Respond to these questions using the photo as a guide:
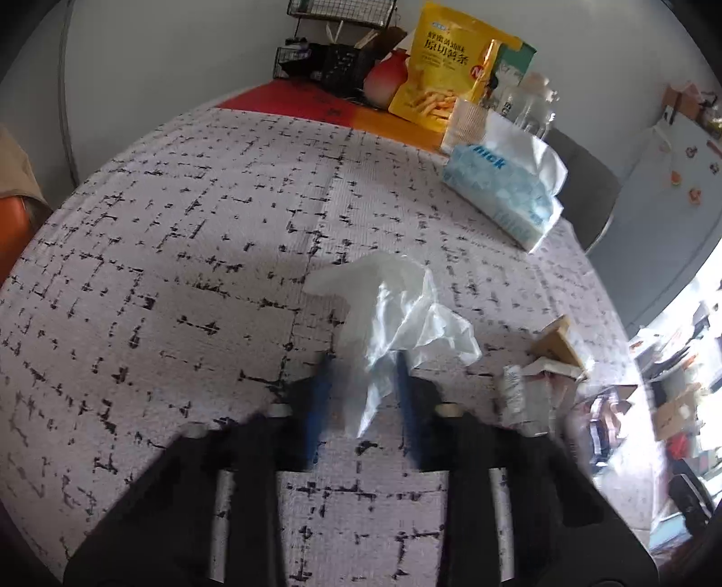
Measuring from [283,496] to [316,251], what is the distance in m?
0.14

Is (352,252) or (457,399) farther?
(352,252)

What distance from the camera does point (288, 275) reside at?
0.16 meters

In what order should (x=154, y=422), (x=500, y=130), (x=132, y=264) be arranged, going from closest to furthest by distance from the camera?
(x=154, y=422) → (x=132, y=264) → (x=500, y=130)

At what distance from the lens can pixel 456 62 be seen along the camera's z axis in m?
0.39

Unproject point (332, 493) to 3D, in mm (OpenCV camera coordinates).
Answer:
(-12, 86, 94)

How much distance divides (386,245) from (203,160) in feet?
0.65

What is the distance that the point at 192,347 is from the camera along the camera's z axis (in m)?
0.12

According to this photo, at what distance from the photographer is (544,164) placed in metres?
0.24

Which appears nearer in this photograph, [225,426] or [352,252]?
[225,426]

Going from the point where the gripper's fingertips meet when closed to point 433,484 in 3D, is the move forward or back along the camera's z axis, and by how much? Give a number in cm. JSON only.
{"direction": "back", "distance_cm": 2.5}

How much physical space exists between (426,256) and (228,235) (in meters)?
0.14

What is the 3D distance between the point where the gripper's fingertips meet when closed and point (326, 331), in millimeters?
26

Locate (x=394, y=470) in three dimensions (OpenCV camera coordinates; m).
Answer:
(0.015, 0.083, 0.107)

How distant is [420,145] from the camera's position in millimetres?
390

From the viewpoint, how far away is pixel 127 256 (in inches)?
5.27

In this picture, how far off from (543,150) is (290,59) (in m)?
0.64

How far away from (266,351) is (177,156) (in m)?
0.24

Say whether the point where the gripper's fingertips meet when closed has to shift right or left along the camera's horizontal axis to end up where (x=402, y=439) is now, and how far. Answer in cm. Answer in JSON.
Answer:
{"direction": "right", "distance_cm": 2.0}

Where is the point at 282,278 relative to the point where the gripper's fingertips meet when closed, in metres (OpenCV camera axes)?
(-0.045, -0.041, 0.029)

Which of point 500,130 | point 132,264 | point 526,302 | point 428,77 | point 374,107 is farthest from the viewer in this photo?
point 374,107

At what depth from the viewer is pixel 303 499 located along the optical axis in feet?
0.29

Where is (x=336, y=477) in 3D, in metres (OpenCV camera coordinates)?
(-0.010, 0.081, 0.099)

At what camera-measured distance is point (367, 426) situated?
0.387 ft

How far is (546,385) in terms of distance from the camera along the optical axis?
128 millimetres

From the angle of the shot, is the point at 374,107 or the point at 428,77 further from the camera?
the point at 374,107

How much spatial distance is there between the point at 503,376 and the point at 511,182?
8.42 inches
